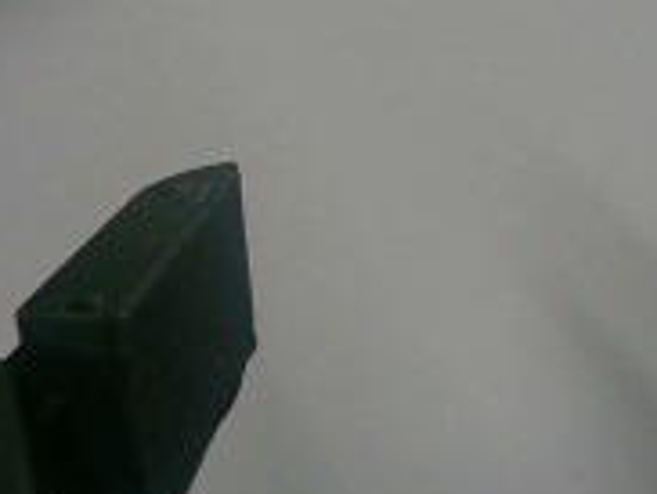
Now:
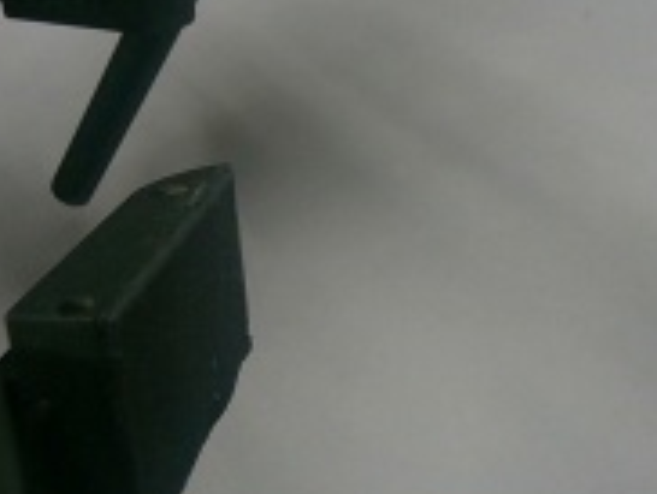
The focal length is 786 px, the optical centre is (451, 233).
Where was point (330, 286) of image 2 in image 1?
[279, 63]
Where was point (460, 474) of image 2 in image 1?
[367, 251]
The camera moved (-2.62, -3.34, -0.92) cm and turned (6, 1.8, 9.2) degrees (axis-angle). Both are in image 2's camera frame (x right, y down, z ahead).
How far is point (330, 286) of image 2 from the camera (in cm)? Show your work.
Same point in image 1: (279, 63)
Lens distortion: small
Corrected for the turn = (279, 63) rotated by (-6, -1.8, -9.2) degrees = (238, 177)
Disparity in y = 177 − 286 = -109 px
Pixels from centre = 177 − 233 = -56 px
Depth = (focal length × move down − pixels from centre × move ahead) ÷ disparity = (786 × (-3.34) − (-56) × (-0.92)) ÷ (-109) = (-2625.24 − 51.52) ÷ (-109) = -2676.76 ÷ (-109) = 24.6 cm
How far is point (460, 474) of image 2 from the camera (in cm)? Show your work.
Same point in image 1: (367, 251)
Lens distortion: small
Corrected for the turn = (367, 251) rotated by (-6, -1.8, -9.2) degrees = (352, 349)
Disparity in y = 349 − 474 = -125 px
Pixels from centre = 349 − 233 = 116 px
Depth = (focal length × move down − pixels from centre × move ahead) ÷ disparity = (786 × (-3.34) − 116 × (-0.92)) ÷ (-125) = (-2625.24 − (-106.72)) ÷ (-125) = -2518.52 ÷ (-125) = 20.1 cm
